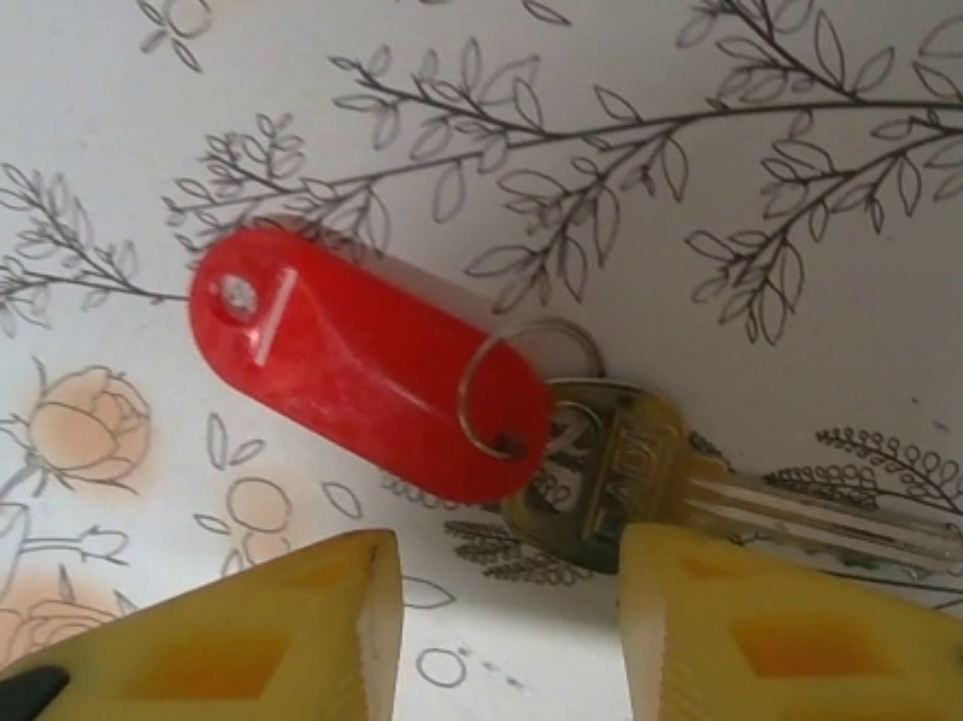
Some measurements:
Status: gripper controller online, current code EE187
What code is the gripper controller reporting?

The gripper controller is reporting code EE187.

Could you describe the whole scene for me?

A metal key is joined by a thin ring to a rounded red tag, and both rest on a pale surface decorated with dark leafy branches and peach-coloured flowers. Two yellow gripper fingers reach in from the bottom of the view, one on each side.

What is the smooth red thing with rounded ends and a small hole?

A plastic key tag

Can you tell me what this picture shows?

It shows a key with a red plastic tag lying on a white surface printed with flowers and branches, with two yellow gripper fingers in front.

